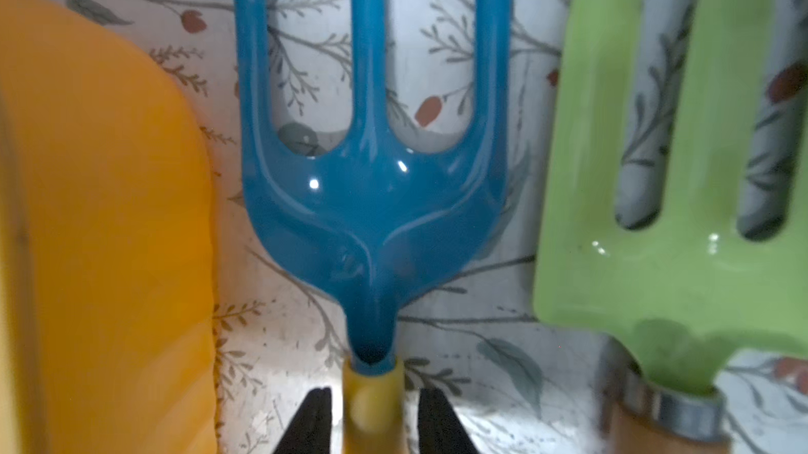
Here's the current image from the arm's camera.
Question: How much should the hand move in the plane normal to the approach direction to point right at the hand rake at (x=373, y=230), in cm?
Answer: left 0.3 cm; up 4.2 cm

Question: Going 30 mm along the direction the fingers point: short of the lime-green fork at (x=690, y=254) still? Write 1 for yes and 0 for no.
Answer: 0

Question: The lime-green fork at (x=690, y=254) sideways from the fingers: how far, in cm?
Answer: right 7.7 cm

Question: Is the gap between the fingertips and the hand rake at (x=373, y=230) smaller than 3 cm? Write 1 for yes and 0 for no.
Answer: 0

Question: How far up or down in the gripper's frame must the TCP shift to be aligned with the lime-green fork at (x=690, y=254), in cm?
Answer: up 4.0 cm

